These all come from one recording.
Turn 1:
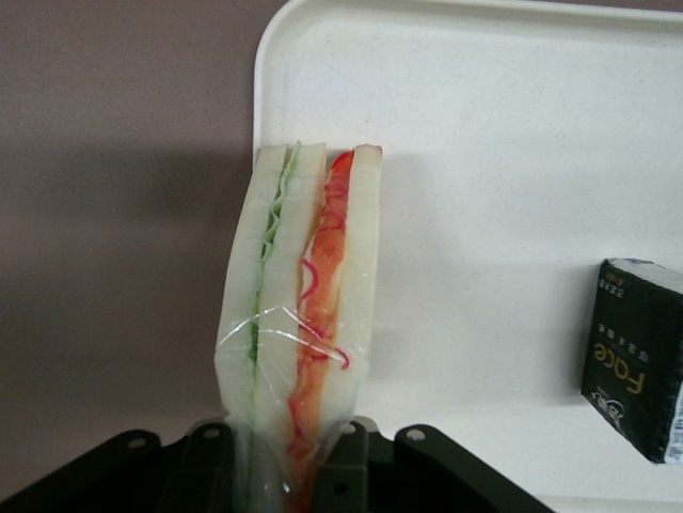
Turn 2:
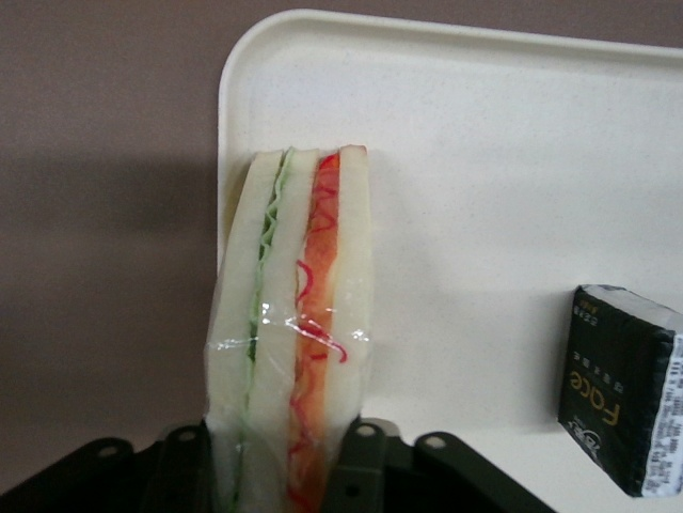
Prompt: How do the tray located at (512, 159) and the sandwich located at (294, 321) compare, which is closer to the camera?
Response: the sandwich

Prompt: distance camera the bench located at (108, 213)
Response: approx. 18.2 cm

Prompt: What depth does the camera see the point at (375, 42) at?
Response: approx. 17.0 cm

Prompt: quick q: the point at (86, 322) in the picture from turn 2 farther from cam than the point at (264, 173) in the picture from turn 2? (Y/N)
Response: Y

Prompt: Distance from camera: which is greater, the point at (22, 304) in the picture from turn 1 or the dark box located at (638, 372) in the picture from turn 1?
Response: the point at (22, 304) in the picture from turn 1

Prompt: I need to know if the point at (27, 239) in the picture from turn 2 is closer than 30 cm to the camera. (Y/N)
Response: Y

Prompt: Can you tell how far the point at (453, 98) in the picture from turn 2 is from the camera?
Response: approx. 17.7 cm

